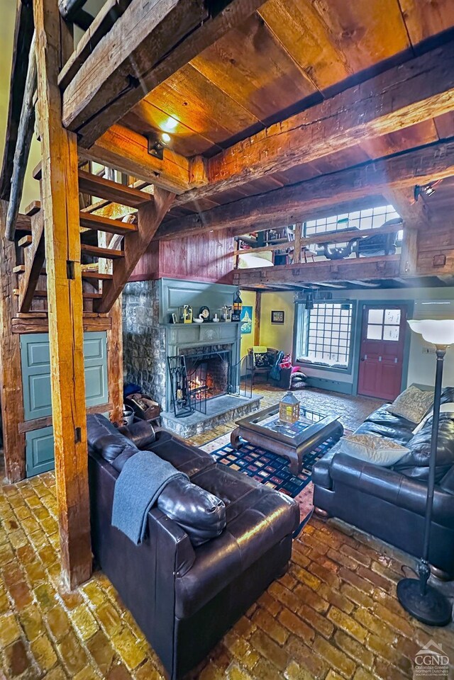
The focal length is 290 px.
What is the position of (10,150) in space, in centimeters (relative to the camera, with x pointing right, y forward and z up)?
(-177, 238, 156)

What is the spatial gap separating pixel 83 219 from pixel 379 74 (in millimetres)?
1901

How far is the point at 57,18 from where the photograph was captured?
4.91 feet

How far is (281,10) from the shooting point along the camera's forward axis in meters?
1.05

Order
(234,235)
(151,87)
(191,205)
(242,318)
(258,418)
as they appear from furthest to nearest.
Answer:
1. (242,318)
2. (234,235)
3. (258,418)
4. (191,205)
5. (151,87)

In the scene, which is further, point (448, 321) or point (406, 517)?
point (406, 517)

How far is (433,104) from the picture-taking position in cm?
123

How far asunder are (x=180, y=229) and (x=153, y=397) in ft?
8.67

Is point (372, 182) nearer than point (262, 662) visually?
No

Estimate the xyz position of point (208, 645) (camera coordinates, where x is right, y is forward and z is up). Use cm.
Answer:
(-10, 149, -157)

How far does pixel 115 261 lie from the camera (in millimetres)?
2785

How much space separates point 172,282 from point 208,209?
62.1 inches

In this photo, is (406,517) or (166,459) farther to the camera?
(166,459)

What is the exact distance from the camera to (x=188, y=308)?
4.73 meters

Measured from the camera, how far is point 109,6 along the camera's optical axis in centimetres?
107

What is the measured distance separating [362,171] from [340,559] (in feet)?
9.45

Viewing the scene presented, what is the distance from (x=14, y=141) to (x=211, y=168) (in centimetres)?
169

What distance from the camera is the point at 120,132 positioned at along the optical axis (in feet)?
5.67

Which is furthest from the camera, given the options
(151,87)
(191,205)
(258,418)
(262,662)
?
(258,418)

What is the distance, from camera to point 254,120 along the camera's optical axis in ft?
5.51

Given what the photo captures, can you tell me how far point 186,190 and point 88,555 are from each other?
8.68ft

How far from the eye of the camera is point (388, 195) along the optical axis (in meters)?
2.30

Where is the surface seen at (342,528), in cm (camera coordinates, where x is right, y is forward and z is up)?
(100, 249, -162)
